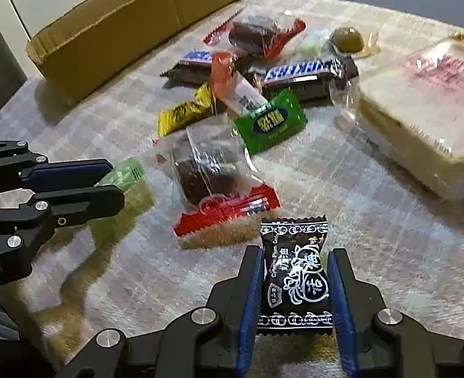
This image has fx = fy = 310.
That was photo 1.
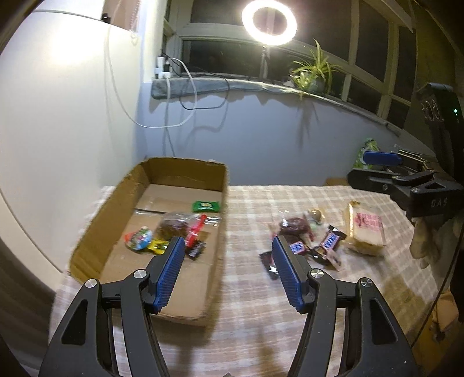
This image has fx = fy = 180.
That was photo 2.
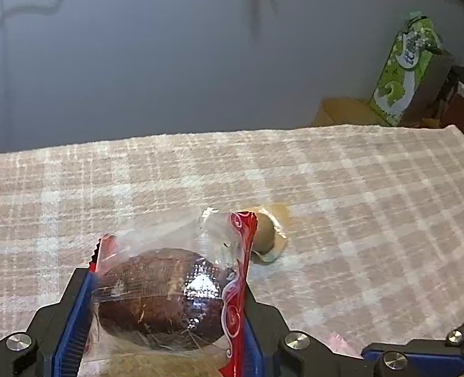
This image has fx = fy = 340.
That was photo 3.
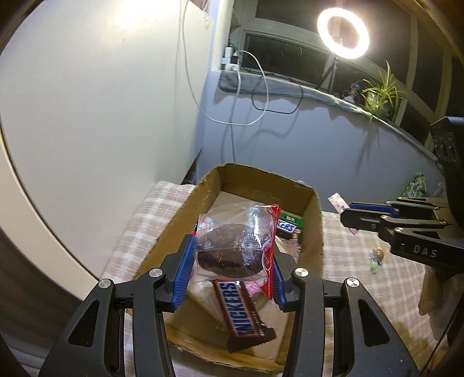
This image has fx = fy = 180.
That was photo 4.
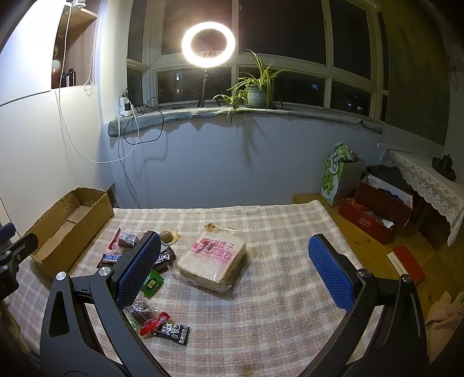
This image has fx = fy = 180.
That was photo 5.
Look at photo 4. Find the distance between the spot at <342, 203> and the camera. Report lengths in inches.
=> About 6.3 inches from the camera.
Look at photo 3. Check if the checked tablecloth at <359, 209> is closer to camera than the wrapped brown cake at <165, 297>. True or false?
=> false
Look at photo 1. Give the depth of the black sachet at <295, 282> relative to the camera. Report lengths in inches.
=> Around 4.1 inches.
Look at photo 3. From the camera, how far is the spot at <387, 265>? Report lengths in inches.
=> It's roughly 9.1 inches from the lens.
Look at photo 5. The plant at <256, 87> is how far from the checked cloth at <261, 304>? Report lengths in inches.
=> Approximately 29.2 inches.
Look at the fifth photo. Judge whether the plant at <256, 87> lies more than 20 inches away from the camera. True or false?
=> true
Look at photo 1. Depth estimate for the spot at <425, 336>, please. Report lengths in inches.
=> Around 2.4 inches.
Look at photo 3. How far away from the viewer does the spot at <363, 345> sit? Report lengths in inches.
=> Roughly 7.3 inches from the viewpoint.
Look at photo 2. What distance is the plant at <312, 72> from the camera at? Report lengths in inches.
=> About 22.8 inches.
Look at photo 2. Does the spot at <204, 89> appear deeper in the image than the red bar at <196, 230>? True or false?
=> true
